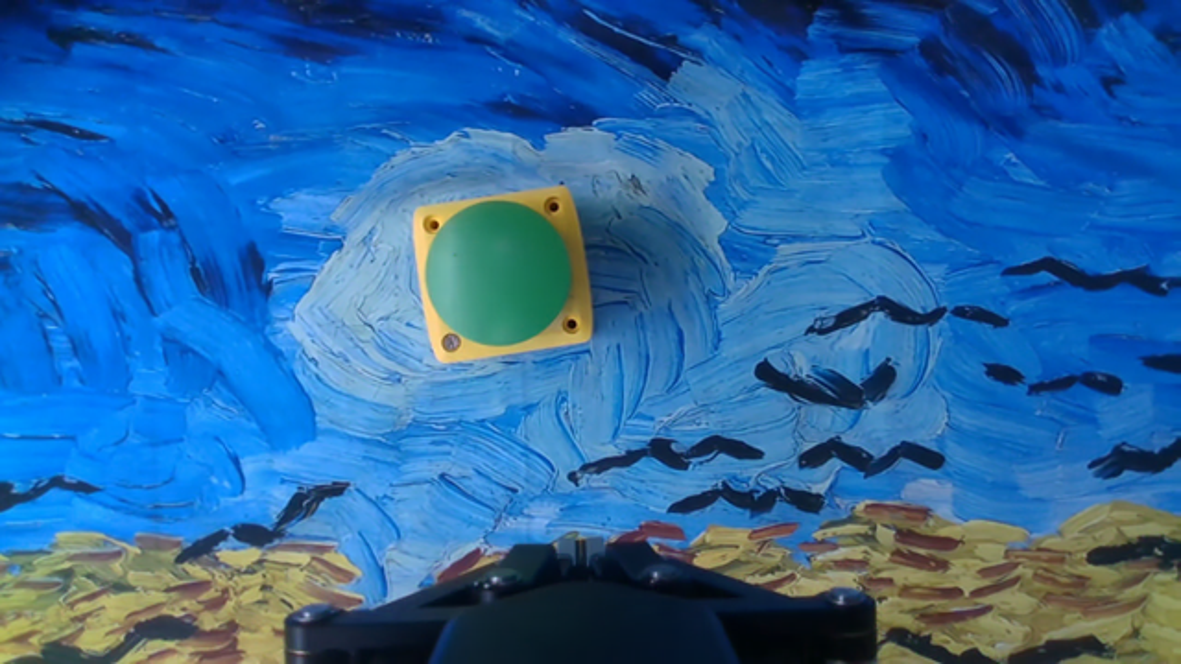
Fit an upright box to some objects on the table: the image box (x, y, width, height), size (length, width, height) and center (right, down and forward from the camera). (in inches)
- green and yellow button: [413, 186, 179, 177]; [2.8, 2.7, 3.4]; [-1.5, -1.0, 15.1] in

